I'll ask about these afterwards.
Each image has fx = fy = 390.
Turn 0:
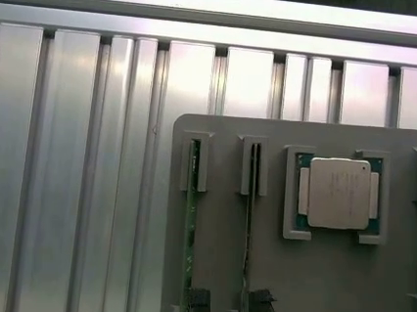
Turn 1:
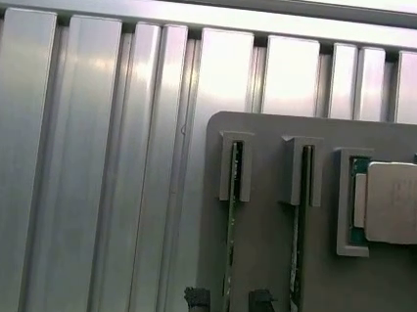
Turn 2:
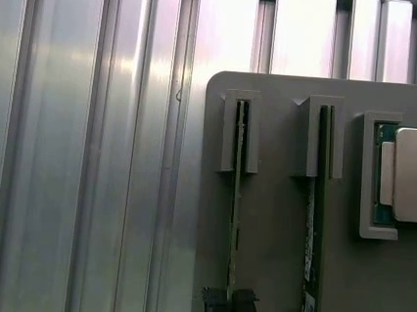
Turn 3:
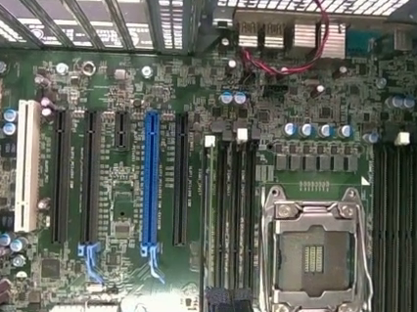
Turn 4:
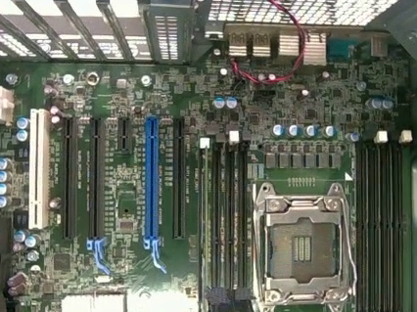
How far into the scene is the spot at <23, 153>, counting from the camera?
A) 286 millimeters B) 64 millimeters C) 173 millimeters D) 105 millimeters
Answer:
A) 286 millimeters
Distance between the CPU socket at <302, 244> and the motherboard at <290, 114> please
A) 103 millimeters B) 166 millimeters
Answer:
A) 103 millimeters
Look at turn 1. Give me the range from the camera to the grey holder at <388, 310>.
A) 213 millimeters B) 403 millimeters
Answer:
A) 213 millimeters
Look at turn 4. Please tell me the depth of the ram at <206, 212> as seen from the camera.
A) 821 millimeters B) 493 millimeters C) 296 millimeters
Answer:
C) 296 millimeters
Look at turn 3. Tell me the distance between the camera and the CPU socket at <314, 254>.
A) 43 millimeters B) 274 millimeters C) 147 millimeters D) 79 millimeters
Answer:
B) 274 millimeters
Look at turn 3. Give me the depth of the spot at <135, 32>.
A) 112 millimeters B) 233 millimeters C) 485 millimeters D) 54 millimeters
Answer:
B) 233 millimeters
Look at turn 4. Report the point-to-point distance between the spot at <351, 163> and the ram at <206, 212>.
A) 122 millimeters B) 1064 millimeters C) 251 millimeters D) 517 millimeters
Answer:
A) 122 millimeters
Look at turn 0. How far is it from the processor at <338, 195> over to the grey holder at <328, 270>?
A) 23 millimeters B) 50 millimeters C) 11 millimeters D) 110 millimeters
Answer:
B) 50 millimeters
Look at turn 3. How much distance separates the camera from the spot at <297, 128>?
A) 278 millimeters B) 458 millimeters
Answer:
A) 278 millimeters
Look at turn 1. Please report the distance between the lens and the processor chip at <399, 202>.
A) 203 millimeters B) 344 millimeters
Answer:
A) 203 millimeters
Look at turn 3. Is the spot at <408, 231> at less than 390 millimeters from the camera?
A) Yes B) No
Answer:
A) Yes
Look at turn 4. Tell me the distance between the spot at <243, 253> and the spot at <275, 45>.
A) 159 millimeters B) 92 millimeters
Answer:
A) 159 millimeters
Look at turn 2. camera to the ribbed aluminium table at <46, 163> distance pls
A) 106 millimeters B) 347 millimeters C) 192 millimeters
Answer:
C) 192 millimeters
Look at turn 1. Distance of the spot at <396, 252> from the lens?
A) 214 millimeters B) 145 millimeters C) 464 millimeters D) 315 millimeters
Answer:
A) 214 millimeters
